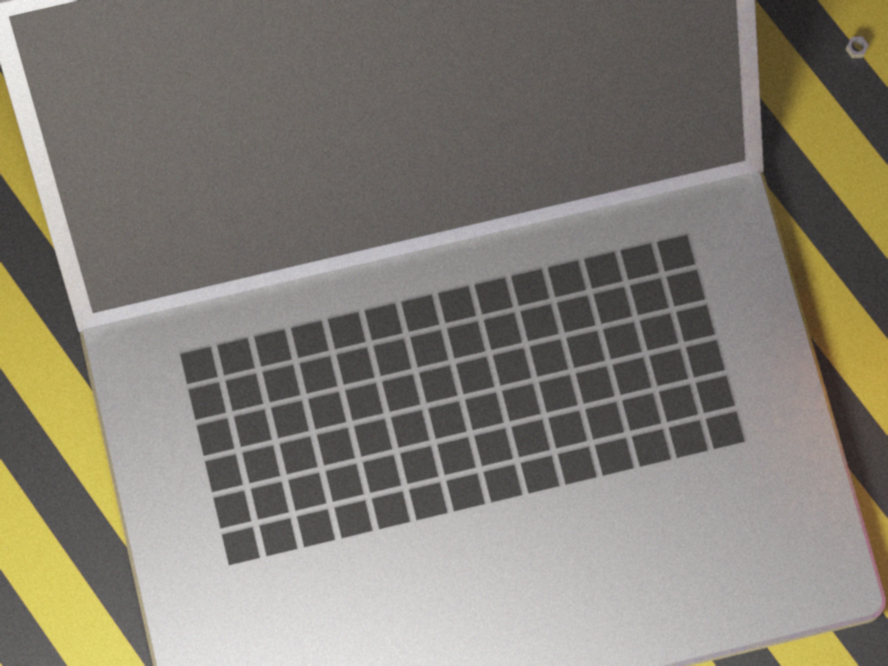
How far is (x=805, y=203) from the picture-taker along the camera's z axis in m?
1.622

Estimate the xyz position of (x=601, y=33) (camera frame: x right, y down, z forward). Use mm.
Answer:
(76, -144, 1523)

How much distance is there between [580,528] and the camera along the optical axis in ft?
5.130

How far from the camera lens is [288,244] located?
1.580 meters

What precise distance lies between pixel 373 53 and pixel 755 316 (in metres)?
0.245

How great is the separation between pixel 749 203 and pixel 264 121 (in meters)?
0.260

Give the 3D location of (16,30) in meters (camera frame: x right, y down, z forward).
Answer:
(-0.195, -0.138, 1.445)

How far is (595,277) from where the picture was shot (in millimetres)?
1598

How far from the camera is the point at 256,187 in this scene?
1547 millimetres

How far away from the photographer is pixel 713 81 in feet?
5.125

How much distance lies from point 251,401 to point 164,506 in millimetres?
68

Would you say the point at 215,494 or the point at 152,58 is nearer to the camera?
the point at 152,58

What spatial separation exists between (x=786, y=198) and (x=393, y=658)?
313 millimetres

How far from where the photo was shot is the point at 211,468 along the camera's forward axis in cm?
157.1

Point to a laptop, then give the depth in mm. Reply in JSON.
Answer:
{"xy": [440, 329], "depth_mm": 1592}

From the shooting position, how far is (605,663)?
1545 mm

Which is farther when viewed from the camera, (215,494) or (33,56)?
(215,494)
